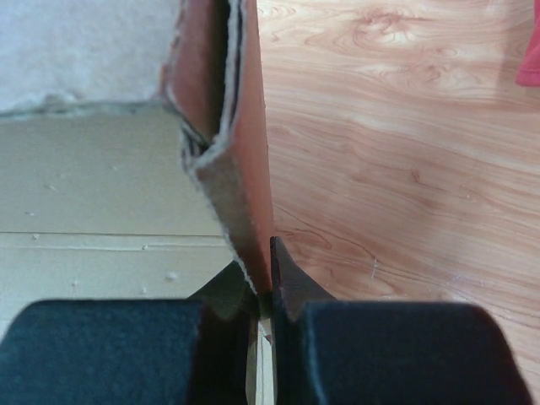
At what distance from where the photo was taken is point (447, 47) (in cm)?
23.1

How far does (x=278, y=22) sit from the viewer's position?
290mm

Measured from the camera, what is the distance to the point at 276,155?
0.891 feet

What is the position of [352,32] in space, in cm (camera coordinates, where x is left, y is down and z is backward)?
(-6.8, -13.5, -26.1)

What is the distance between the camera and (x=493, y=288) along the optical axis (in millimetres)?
201

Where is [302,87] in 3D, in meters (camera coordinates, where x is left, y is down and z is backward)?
(-0.029, -0.094, -0.271)

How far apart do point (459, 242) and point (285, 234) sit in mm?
120

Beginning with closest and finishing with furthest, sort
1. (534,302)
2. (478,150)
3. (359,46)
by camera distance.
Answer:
1. (534,302)
2. (478,150)
3. (359,46)

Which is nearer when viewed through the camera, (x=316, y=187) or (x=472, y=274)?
(x=472, y=274)

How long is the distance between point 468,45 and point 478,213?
0.386ft

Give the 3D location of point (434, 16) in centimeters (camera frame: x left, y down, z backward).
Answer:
(-12.3, -13.5, -23.8)

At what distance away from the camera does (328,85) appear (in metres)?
0.26

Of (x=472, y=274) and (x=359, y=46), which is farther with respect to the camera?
(x=359, y=46)

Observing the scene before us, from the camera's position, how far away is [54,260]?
21.4 cm

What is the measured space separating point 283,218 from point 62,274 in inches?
6.25

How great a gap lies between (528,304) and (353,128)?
0.516 feet

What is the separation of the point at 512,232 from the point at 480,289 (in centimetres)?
4.1

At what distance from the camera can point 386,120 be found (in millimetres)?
241

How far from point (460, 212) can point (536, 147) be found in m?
0.06

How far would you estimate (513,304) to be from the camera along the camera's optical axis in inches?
7.71

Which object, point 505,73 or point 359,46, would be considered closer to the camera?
point 505,73

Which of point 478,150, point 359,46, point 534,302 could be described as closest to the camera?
point 534,302

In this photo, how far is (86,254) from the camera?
0.21 m
